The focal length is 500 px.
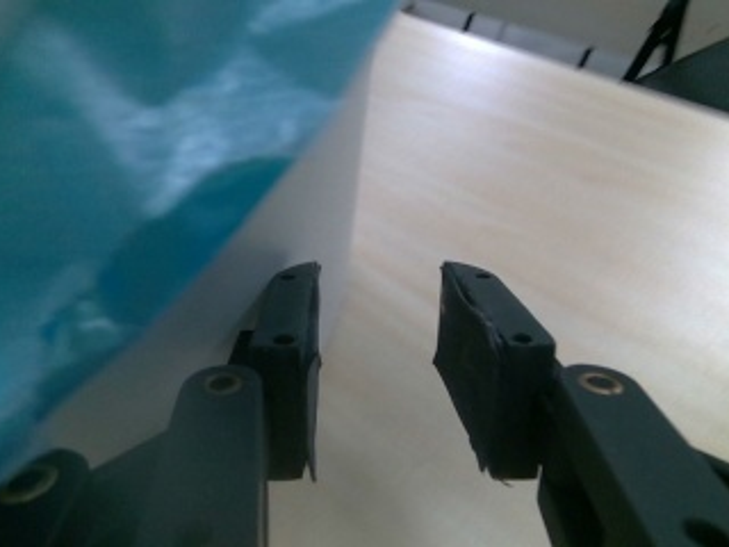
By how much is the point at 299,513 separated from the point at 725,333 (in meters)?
0.17

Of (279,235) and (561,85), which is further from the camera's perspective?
(561,85)

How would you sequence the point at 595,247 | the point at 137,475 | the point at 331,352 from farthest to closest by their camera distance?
the point at 595,247 → the point at 331,352 → the point at 137,475

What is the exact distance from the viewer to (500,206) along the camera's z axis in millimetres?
241

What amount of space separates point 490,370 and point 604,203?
0.20m

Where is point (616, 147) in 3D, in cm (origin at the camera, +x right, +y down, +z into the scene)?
(14.0, -7.0, 28.3)

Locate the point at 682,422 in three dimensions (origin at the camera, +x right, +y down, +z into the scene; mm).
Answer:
(107, 51, 173)

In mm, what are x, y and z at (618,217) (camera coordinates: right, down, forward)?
(121, -27, 242)

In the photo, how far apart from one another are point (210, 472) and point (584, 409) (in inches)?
1.86

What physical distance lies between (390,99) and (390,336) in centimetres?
17.2

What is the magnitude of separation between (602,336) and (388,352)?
3.29 inches

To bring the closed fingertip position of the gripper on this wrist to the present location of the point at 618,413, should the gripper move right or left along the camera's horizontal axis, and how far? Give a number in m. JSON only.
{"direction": "right", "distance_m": 0.030}

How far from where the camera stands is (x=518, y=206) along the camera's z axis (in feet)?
0.80

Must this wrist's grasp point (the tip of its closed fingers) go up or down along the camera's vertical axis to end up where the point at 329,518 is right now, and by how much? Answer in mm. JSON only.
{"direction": "down", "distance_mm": 65}

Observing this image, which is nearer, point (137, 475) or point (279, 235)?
point (137, 475)

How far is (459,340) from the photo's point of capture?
93 millimetres

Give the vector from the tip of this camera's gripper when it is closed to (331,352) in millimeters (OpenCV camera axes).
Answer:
(-15, 22, 68)

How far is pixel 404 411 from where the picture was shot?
168mm

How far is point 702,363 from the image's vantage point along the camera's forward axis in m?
0.19

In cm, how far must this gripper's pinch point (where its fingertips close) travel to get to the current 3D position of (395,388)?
7.0

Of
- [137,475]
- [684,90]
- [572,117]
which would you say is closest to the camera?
[137,475]

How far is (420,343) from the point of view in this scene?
18.7 centimetres

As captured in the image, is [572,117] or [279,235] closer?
[279,235]

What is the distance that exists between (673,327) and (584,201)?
75 mm

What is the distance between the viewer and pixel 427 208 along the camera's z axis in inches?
9.34

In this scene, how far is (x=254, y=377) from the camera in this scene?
2.72 inches

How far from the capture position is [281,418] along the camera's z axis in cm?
7.5
